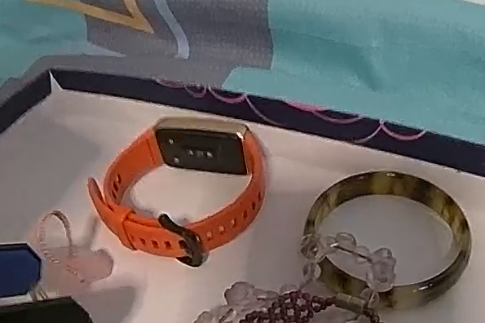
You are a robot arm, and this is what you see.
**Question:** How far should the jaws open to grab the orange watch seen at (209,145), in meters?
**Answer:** approx. 0.067 m

